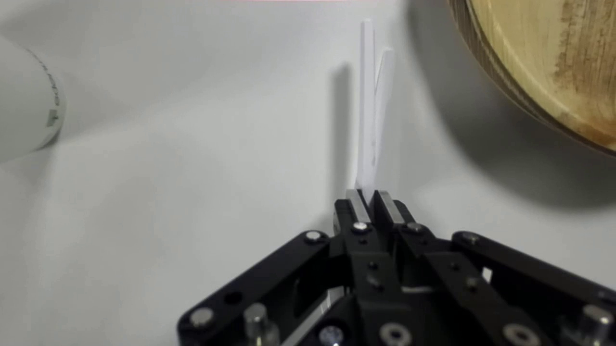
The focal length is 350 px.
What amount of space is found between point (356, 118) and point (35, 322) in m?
0.206

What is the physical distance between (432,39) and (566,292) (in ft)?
0.501

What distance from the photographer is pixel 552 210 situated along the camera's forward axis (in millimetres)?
240

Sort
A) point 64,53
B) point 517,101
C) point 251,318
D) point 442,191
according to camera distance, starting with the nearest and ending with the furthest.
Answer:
point 251,318 → point 64,53 → point 517,101 → point 442,191

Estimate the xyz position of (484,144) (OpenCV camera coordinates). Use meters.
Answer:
(0.110, -0.019, 0.222)

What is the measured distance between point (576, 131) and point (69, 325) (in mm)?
285

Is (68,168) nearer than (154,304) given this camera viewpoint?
Yes

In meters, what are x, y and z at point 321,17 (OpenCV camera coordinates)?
(0.006, -0.085, 0.189)

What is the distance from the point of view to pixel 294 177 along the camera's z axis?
0.663ft

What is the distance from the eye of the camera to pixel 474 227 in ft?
0.759

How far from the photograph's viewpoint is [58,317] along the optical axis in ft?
0.624

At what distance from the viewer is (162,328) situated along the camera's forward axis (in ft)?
0.663

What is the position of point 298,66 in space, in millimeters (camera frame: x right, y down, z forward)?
(-6, -59, 192)

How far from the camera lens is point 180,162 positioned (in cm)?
18.9

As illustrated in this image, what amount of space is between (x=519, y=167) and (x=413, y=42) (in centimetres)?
10.9

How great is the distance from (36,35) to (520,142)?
0.274 m

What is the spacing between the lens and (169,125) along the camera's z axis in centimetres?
18.4

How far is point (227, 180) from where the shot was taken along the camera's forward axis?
0.640ft

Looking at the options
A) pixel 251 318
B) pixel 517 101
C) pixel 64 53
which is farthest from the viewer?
pixel 517 101

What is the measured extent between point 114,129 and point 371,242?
0.466ft

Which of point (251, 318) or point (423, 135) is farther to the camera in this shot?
point (423, 135)

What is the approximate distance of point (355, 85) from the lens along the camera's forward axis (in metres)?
0.199

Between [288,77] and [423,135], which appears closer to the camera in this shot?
[288,77]
